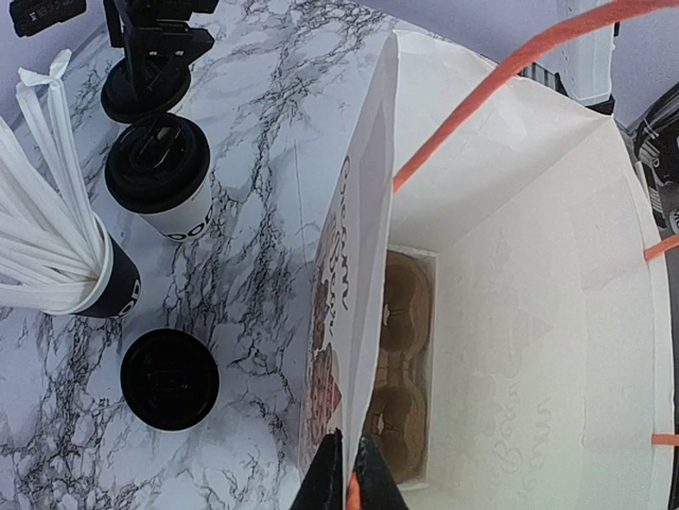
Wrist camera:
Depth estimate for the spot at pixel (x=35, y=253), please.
20.2 cm
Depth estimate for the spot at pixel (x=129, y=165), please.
23.2 cm
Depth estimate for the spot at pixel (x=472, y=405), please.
25.7 cm
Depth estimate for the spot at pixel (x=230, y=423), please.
30.1 cm
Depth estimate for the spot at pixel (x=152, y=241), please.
33.7 cm
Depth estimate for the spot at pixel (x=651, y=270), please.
12.9 cm
